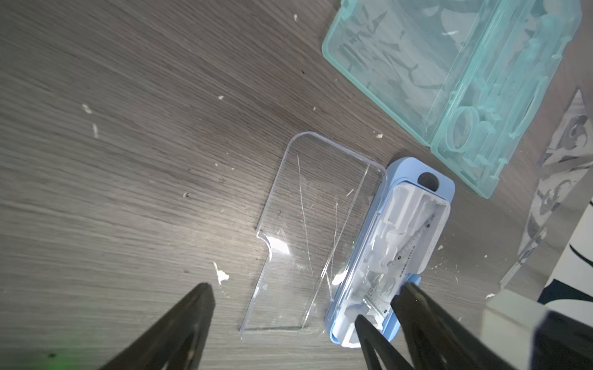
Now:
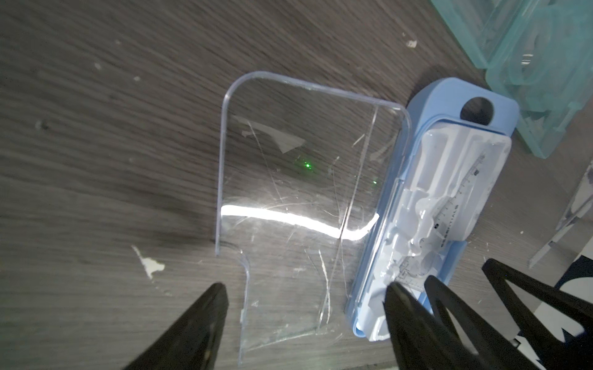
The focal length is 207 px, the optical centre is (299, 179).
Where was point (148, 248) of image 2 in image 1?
[222, 264]
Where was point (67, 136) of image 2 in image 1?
[196, 201]
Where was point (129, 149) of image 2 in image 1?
[223, 206]
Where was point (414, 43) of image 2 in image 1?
[381, 135]
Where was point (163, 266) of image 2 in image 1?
[228, 277]
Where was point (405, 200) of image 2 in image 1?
[380, 229]
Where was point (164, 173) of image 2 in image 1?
[238, 218]
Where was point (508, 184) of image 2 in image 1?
[465, 218]
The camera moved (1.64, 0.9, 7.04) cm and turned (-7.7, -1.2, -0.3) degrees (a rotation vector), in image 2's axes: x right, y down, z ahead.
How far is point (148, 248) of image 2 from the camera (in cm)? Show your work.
Same point in image 1: (222, 264)
Lens distortion: small
Without the rotation = (222, 264) rotated by (7.7, 1.2, 0.3) degrees = (230, 232)
Disparity in x = 230 − 148 = 82 px
Pixels from centre = 230 − 299 = -69 px
Depth = (focal length × move right − pixels from centre × move ahead) / disparity = (207 × 1.64 − (-69) × 7.04) / 82 = (339.48 − (-485.76)) / 82 = 825.24 / 82 = 10.1 cm
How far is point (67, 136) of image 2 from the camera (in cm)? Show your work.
Same point in image 1: (196, 201)
Lens distortion: small
Without the rotation = (196, 201) rotated by (7.7, 1.2, 0.3) degrees = (202, 172)
Disparity in x = 202 − 67 = 135 px
Pixels from centre = 202 − 299 = -97 px
Depth = (focal length × move right − pixels from centre × move ahead) / disparity = (207 × 1.64 − (-97) × 7.04) / 135 = (339.48 − (-682.88)) / 135 = 1022.36 / 135 = 7.6 cm
